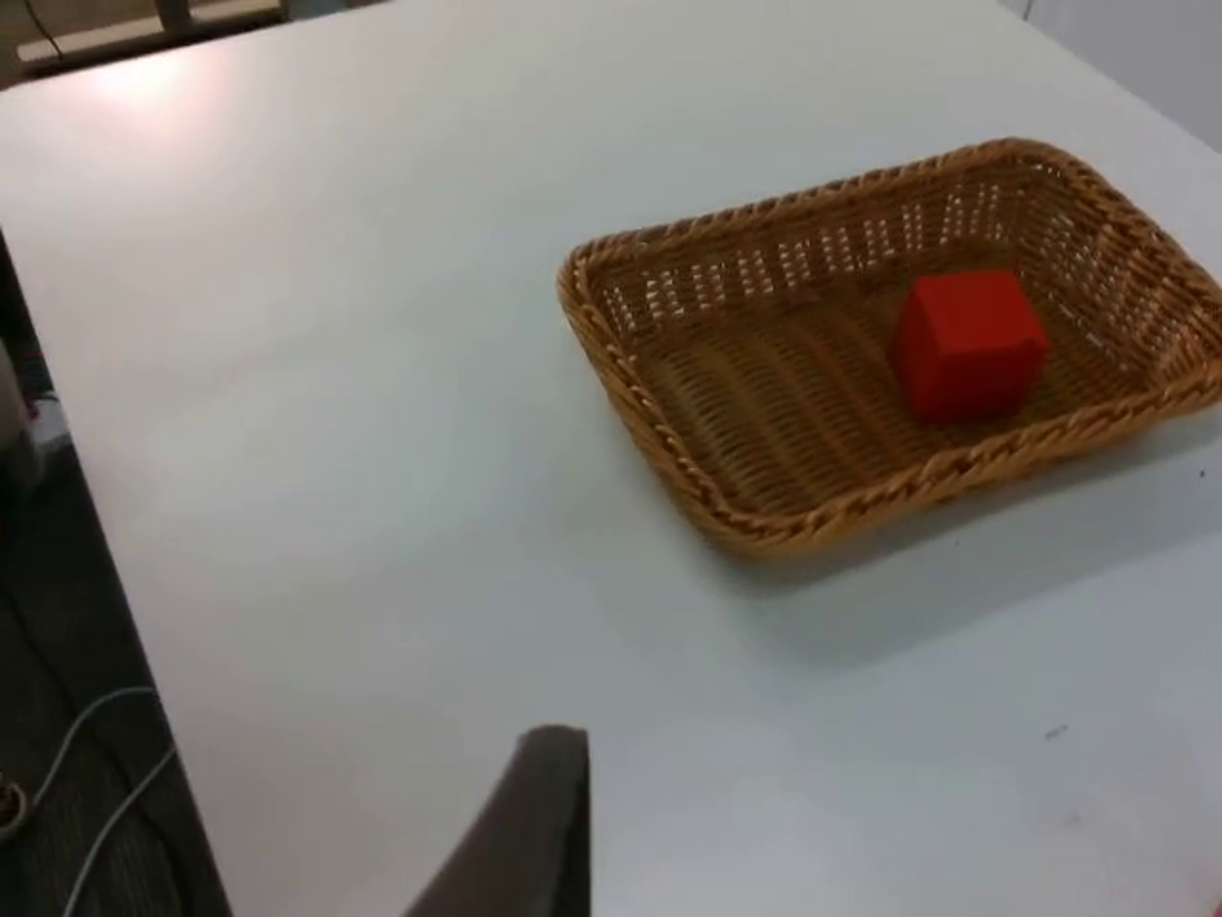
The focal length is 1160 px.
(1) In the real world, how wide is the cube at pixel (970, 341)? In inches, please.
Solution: Looks like 3.0 inches.
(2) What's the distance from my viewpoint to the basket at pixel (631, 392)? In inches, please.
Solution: I'd say 19.5 inches.
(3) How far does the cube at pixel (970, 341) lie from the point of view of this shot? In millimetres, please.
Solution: Close to 516 millimetres.
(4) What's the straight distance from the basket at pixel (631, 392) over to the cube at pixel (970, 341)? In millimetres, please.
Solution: That's roughly 154 millimetres.
